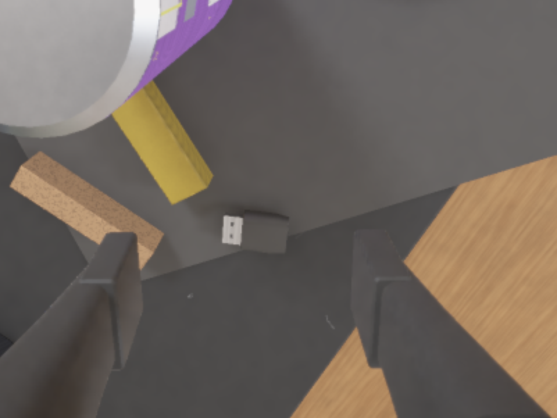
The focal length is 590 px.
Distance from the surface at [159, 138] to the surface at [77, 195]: 2 in
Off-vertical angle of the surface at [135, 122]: 90°
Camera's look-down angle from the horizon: 64°
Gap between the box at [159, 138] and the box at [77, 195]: 1 in
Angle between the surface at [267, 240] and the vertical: 90°
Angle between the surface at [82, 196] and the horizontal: 89°
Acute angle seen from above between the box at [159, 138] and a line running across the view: 61°
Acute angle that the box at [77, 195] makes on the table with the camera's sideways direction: 36°
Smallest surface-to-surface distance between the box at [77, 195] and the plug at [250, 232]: 1 in
